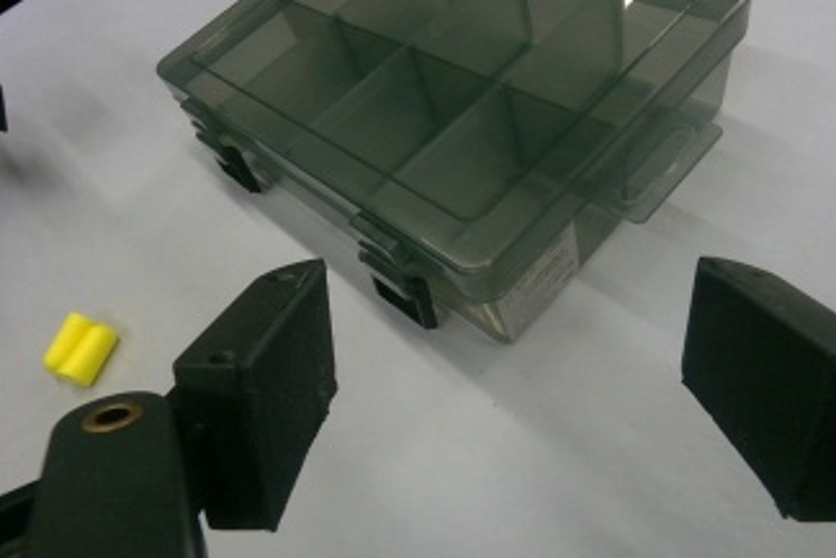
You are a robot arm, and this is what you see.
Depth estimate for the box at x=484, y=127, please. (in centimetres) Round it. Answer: That's 17cm.
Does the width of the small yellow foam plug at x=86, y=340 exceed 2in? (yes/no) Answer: no
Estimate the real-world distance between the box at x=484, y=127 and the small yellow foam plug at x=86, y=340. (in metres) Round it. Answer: The distance is about 0.18m.
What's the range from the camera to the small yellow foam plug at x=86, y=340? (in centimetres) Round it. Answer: Depth: 22cm.
